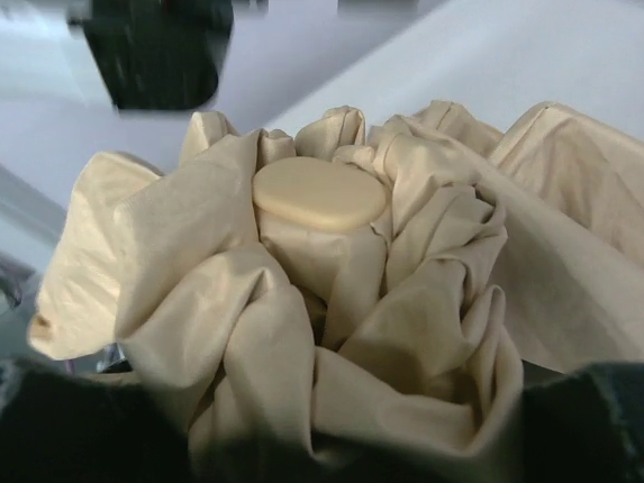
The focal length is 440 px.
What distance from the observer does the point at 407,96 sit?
0.694 metres

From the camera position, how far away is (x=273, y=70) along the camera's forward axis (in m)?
0.744

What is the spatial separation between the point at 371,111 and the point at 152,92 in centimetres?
51.4

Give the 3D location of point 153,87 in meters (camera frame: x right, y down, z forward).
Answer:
(-0.091, -0.083, 0.233)

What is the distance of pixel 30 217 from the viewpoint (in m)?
0.404

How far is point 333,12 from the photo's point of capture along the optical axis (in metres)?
0.727

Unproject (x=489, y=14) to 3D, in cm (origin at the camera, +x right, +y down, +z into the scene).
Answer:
(29.2, -39.8, 74.2)

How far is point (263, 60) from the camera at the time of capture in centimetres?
72.5

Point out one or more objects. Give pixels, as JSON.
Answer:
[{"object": "folds", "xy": [334, 331]}]

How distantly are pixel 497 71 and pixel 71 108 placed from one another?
2.140ft

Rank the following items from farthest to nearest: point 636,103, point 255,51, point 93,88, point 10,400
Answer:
point 255,51 → point 636,103 → point 93,88 → point 10,400

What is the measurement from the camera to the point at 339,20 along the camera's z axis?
0.742m

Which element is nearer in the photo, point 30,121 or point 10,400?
point 10,400

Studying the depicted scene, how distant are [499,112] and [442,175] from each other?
59.0cm

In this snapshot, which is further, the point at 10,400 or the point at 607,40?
the point at 607,40

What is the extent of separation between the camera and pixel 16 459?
3.0cm

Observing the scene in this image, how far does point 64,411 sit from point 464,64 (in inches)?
29.93

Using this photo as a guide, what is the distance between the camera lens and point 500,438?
4.6 centimetres
